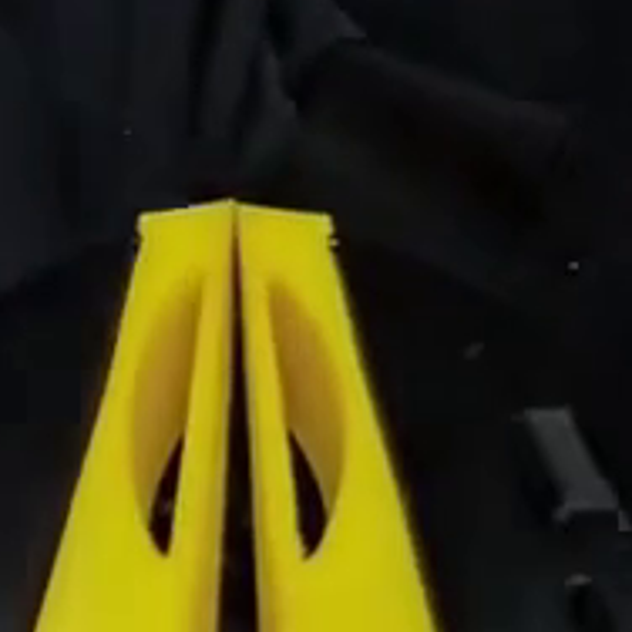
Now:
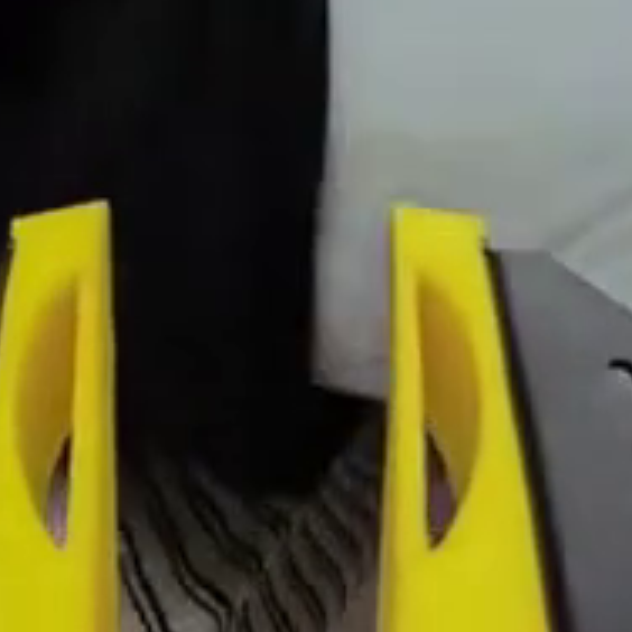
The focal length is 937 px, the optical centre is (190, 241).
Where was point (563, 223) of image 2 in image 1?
out of view
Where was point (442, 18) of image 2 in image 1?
out of view
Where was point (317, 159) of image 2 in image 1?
out of view
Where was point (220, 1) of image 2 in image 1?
out of view
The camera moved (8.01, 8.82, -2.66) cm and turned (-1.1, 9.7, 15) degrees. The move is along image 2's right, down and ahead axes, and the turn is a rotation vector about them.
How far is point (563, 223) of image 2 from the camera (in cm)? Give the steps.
Same point in image 1: out of view, so can't triangulate
Depth ≈ 26.3 cm
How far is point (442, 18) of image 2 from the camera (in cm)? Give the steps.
Same point in image 1: out of view, so can't triangulate
Depth ≈ 27.4 cm
